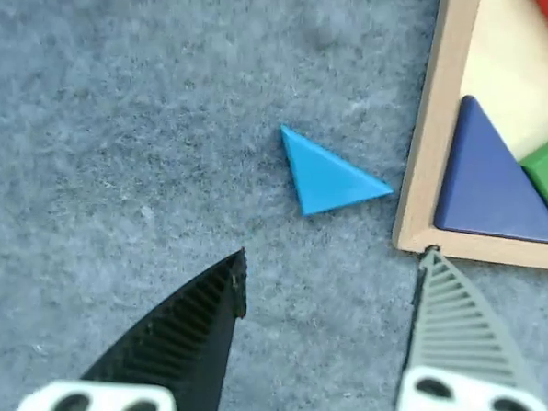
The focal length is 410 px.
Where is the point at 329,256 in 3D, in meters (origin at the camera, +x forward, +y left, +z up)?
(0.166, -0.022, -0.020)

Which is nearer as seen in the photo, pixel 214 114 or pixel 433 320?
pixel 433 320

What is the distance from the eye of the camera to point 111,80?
151mm

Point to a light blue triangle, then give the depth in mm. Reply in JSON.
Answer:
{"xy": [328, 176], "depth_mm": 150}

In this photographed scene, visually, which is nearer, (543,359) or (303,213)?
(303,213)

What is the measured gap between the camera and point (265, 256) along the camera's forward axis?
0.17 metres

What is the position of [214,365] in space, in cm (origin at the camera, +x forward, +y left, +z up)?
(9.9, 1.4, -3.8)

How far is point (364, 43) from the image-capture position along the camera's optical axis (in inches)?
5.78

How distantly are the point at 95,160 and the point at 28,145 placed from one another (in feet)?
0.09

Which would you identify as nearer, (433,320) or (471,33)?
(433,320)

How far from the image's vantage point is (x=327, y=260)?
166 mm

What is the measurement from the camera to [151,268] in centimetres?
16.9

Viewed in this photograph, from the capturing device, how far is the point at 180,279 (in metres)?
0.17

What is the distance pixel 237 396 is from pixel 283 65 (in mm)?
139

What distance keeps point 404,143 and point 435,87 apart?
0.02 meters

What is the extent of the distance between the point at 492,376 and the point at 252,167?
0.342 feet

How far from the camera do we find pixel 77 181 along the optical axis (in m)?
0.16

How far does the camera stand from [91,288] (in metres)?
0.17
